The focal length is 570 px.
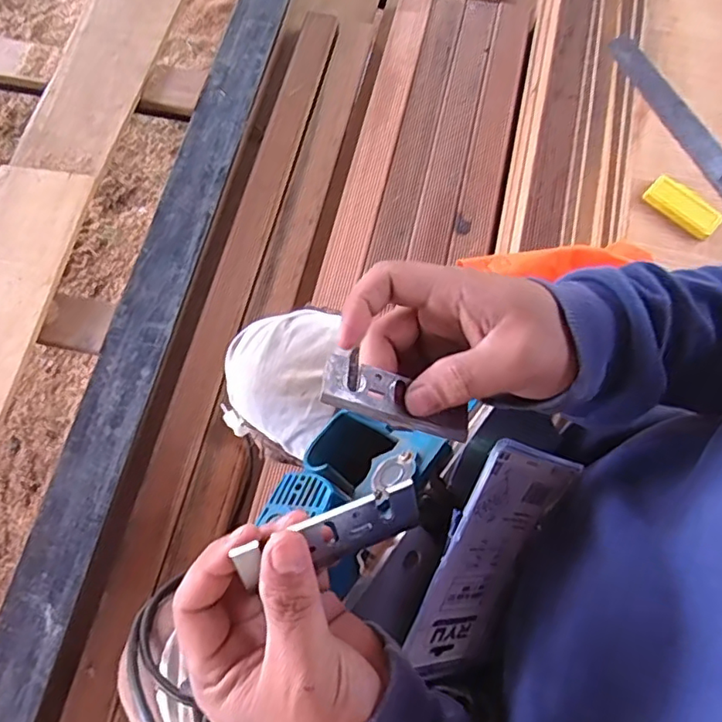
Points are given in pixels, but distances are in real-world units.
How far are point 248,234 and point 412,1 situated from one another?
26.06 inches

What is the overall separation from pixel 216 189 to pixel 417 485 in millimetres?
814

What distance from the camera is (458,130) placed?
111.4 centimetres

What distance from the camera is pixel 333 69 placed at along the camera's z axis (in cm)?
123.8

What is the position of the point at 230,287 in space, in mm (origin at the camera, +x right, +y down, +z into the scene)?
(-226, -127, 991)

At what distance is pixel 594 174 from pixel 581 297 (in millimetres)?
584

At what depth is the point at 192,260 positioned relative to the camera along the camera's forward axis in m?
0.97

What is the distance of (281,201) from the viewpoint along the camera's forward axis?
1073 mm

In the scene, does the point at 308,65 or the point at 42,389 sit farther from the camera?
the point at 42,389

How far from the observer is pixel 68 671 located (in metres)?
0.86

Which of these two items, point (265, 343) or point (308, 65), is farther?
point (308, 65)

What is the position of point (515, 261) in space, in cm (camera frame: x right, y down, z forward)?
(16.9, -10.8, 62.2)

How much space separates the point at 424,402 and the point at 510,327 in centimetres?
5.4

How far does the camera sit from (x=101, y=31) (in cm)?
109.8

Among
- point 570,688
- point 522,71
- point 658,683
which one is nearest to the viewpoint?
point 658,683

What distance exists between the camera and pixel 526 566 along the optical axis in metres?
0.38

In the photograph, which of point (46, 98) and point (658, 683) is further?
point (46, 98)

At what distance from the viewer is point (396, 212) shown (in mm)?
1047

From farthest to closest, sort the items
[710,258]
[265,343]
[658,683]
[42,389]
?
[42,389], [710,258], [265,343], [658,683]

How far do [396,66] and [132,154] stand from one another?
4.609 ft

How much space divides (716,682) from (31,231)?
1.08 metres

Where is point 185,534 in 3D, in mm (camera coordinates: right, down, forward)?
(-261, 258, 846)

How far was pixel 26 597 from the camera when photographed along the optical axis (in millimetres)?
786
